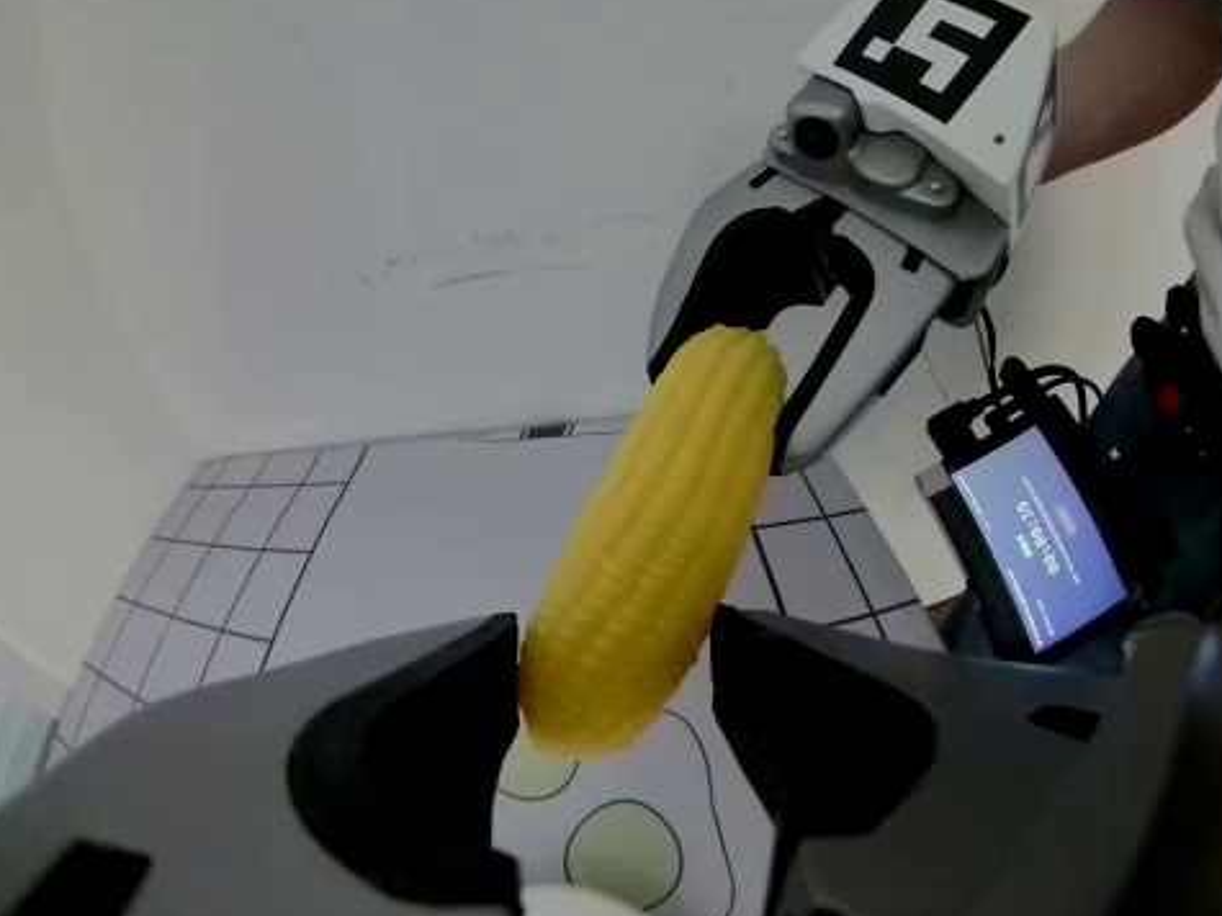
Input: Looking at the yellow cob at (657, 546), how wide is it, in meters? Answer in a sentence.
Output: The estimated width of the yellow cob at (657, 546) is 0.04 m.
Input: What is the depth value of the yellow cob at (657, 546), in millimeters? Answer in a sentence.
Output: Relative to the camera, the yellow cob at (657, 546) sits at a depth of 91 mm.
